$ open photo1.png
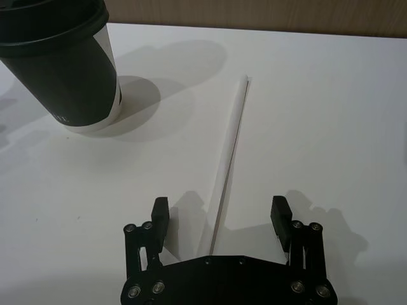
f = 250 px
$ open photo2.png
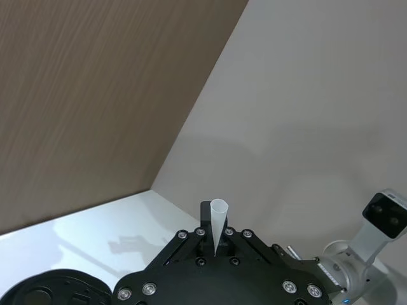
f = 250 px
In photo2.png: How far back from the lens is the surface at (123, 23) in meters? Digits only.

0.343

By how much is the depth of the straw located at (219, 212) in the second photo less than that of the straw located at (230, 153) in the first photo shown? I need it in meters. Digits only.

0.053

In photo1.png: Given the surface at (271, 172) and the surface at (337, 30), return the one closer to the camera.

surface at (271, 172)

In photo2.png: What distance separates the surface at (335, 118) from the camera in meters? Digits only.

0.659

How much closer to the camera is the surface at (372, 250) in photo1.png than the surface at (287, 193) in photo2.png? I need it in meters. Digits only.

0.549

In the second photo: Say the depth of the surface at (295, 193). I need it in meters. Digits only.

0.706

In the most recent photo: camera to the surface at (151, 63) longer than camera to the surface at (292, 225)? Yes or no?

no

